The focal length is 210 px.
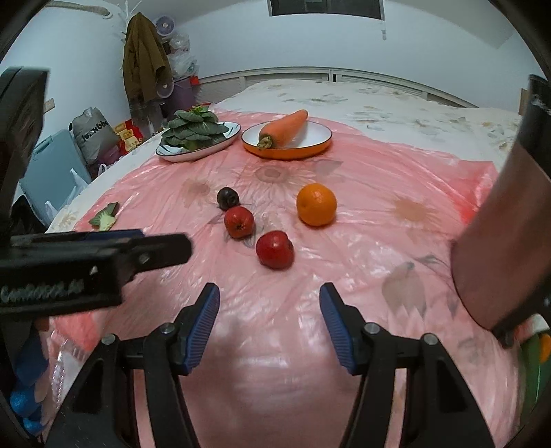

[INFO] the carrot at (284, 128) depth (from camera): 330 millimetres.
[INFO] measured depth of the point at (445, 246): 184 millimetres.
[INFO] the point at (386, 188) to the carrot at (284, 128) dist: 194 millimetres.
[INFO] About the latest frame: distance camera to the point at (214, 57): 1439 millimetres.
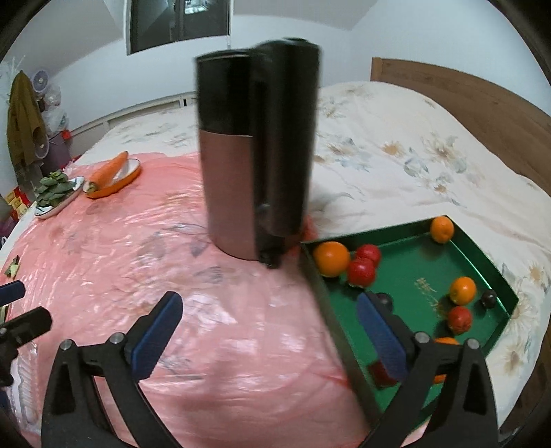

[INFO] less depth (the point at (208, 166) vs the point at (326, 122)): The point at (208, 166).
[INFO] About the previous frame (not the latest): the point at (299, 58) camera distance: 1313 millimetres.
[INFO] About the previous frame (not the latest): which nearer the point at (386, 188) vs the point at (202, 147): The point at (386, 188).
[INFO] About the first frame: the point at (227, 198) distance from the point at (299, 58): 1779 millimetres.
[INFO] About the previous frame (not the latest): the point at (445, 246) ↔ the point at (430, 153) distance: 242 millimetres.
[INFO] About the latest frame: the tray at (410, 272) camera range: 227 millimetres.
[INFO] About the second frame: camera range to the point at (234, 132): 168 millimetres.
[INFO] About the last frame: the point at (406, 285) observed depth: 212 millimetres.
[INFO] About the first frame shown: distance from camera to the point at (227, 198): 239 millimetres.
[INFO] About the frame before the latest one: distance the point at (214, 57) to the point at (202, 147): 1869 millimetres.
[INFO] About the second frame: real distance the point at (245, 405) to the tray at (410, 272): 240 millimetres.
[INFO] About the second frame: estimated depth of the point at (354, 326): 179 millimetres.
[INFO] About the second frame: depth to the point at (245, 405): 117 millimetres.
